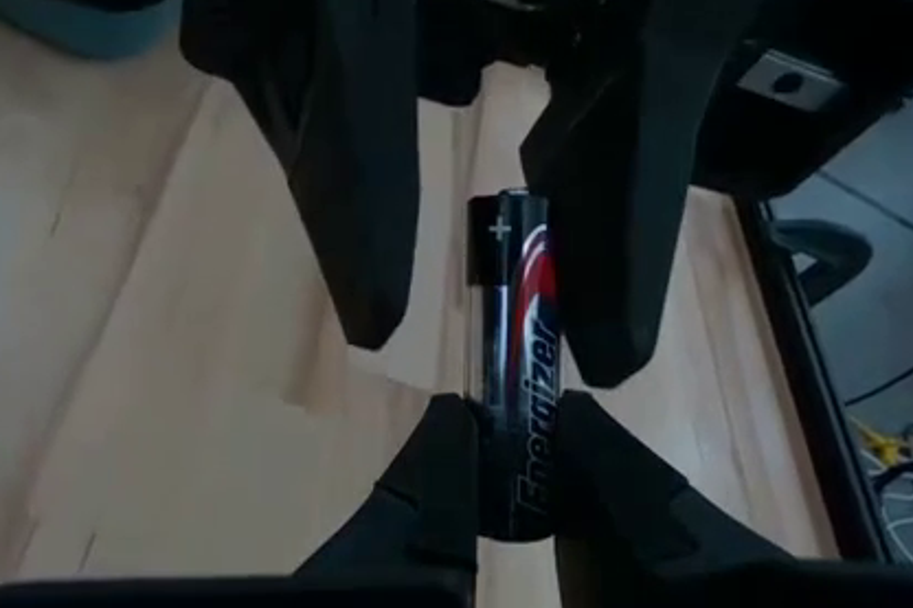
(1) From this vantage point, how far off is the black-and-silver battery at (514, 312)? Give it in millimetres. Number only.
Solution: 99
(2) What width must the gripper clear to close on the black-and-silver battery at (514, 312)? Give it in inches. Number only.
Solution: 0.5
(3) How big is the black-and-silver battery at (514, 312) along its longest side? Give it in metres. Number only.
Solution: 0.047
